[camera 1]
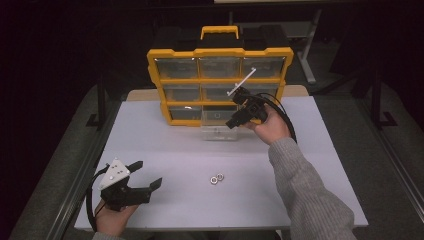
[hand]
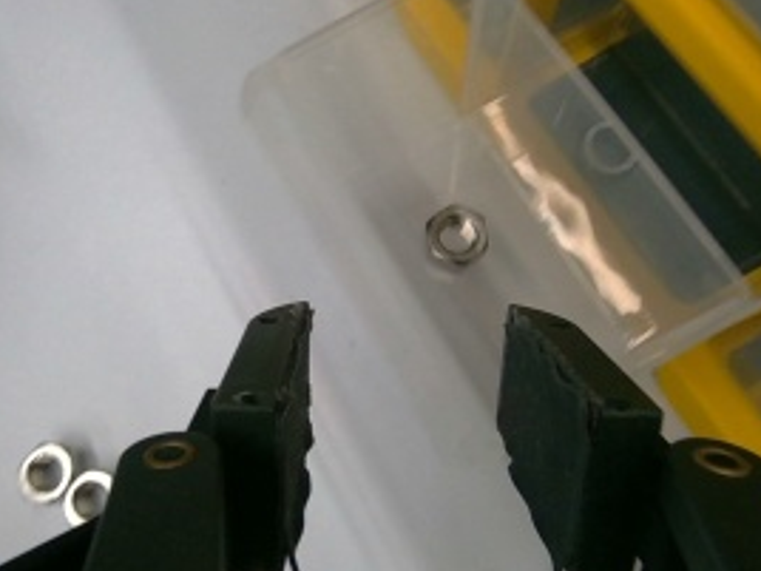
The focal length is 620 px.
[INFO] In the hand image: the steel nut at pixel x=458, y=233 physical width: 2.4 centimeters
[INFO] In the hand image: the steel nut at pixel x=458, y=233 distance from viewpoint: 25.5 centimeters
